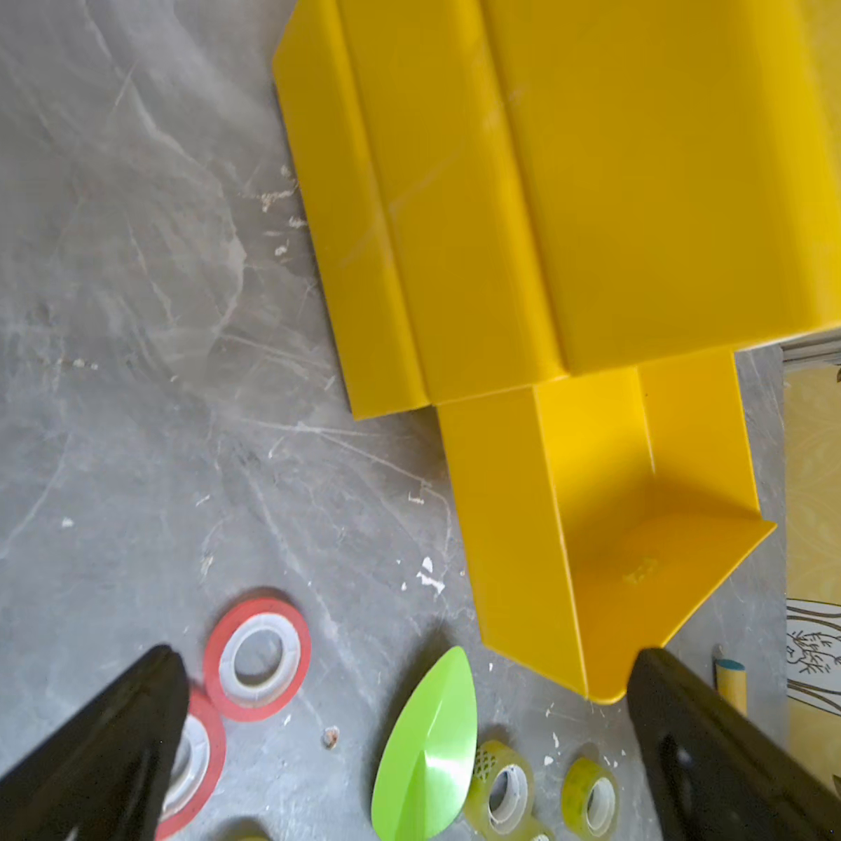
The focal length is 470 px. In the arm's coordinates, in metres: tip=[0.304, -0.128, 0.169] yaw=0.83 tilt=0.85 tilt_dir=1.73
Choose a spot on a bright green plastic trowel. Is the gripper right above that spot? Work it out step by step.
Bright green plastic trowel: pixel (422, 781)
Spot straight below the gripper: (206, 567)
Offset right in the picture ≈ 0.129 m
Offset up in the picture ≈ -0.126 m
Picture right, in the arm's axes = (cos(yaw), sin(yaw)) = (cos(0.83), sin(0.83)) = (0.675, 0.738)
Picture up, in the arm's axes = (-sin(yaw), cos(yaw)) = (-0.738, 0.675)
Move = offset right × picture right + offset up × picture up = 0.129 × (0.675, 0.738) + (-0.126) × (-0.738, 0.675) = (0.180, 0.010) m
New position = tip + move = (0.304, -0.128) + (0.180, 0.010) = (0.484, -0.118) m
Distance to move = √(0.180² + 0.010²) = 0.180 m
Lined up (within 0.02 m)? 0.180 ≥ 0.02, so no
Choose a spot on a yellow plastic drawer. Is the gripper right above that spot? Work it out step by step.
Yellow plastic drawer: pixel (600, 468)
Spot straight below the gripper: (206, 567)
Offset right in the picture ≈ 0.207 m
Offset up in the picture ≈ 0.047 m
Picture right, in the arm's axes = (cos(yaw), sin(yaw)) = (cos(0.83), sin(0.83)) = (0.675, 0.738)
Picture up, in the arm's axes = (-sin(yaw), cos(yaw)) = (-0.738, 0.675)
Move = offset right × picture right + offset up × picture up = 0.207 × (0.675, 0.738) + 0.047 × (-0.738, 0.675) = (0.105, 0.184) m
New position = tip + move = (0.304, -0.128) + (0.105, 0.184) = (0.409, 0.056) m
Distance to move = √(0.105² + 0.184²) = 0.212 m
Lined up (within 0.02 m)? 0.212 ≥ 0.02, so no
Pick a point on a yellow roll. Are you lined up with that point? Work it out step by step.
Yellow roll: pixel (591, 786)
Spot straight below the gripper: (206, 567)
Offset right in the picture ≈ 0.272 m
Offset up in the picture ≈ -0.165 m
Picture right, in the arm's axes = (cos(yaw), sin(yaw)) = (cos(0.83), sin(0.83)) = (0.675, 0.738)
Picture up, in the arm's axes = (-sin(yaw), cos(yaw)) = (-0.738, 0.675)
Move = offset right × picture right + offset up × picture up = 0.272 × (0.675, 0.738) + (-0.165) × (-0.738, 0.675) = (0.305, 0.089) m
New position = tip + move = (0.304, -0.128) + (0.305, 0.089) = (0.609, -0.039) m
Distance to move = √(0.305² + 0.089²) = 0.318 m
Lined up (within 0.02 m)? 0.318 ≥ 0.02, so no
